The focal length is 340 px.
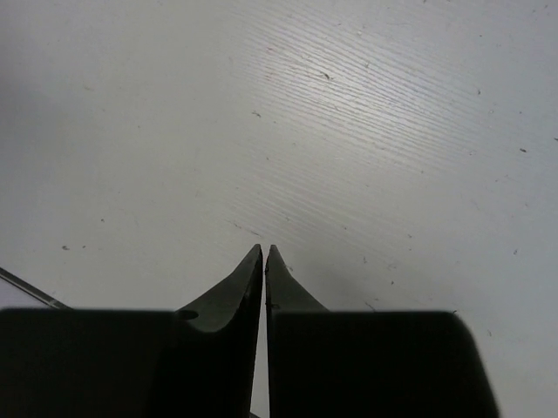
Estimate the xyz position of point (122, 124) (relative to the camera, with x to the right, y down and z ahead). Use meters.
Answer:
(-0.140, -0.080, 0.303)

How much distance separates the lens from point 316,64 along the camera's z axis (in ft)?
0.86

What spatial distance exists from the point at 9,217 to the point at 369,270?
1.167 feet

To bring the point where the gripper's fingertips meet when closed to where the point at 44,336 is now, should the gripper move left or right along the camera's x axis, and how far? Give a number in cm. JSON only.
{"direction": "left", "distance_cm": 1.6}

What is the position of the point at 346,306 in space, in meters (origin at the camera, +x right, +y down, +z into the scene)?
(0.055, 0.076, 0.280)

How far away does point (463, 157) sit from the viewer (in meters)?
0.25

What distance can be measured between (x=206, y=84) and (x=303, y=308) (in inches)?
9.74

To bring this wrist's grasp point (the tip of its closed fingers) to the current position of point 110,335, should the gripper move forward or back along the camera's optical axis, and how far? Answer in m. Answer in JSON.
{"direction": "back", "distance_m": 0.117}

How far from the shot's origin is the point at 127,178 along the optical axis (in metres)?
0.31

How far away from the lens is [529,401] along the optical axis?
25.9cm

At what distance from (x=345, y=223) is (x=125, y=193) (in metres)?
0.20

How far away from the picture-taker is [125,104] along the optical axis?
29.9 cm

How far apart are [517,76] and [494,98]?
0.064 feet

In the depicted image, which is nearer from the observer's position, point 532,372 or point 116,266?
point 532,372

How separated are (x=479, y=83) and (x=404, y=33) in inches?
2.50

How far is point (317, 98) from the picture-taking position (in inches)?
10.40

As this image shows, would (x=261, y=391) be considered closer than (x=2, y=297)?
Yes

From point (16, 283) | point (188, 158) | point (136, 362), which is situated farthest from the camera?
point (16, 283)

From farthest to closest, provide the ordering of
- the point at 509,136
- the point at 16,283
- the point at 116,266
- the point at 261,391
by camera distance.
the point at 16,283 > the point at 116,266 > the point at 509,136 > the point at 261,391

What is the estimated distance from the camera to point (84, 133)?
0.31 meters

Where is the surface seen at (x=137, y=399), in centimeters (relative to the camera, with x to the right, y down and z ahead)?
(-1.3, 1.6, 3.0)

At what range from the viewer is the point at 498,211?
0.25 meters

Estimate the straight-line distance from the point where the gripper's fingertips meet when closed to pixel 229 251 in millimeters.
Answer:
152

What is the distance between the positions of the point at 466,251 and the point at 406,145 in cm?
9.1

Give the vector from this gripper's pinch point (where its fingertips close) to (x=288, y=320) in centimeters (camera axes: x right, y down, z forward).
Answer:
(0.7, -0.6, -11.6)

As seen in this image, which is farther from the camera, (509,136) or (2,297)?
(2,297)

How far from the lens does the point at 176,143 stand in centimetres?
29.4
